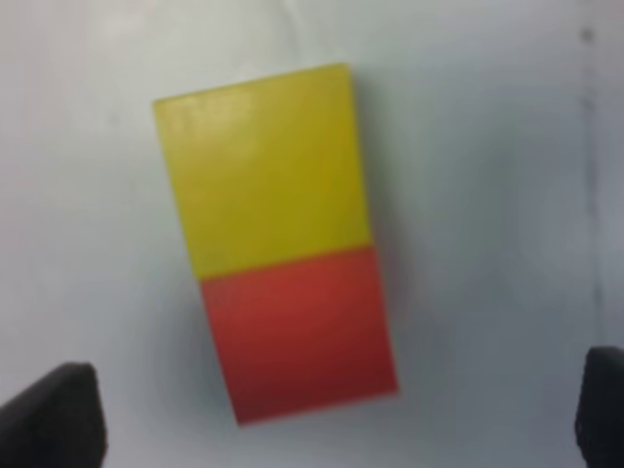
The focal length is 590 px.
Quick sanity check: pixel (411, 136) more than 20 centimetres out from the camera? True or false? False.
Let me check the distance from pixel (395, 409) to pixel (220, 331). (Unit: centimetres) 5.9 centimetres.
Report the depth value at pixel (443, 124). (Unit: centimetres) 14.3 centimetres.
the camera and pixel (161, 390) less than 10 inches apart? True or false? True.
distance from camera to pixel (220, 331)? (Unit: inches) 5.3 inches.
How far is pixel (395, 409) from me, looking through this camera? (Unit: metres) 0.165 metres.
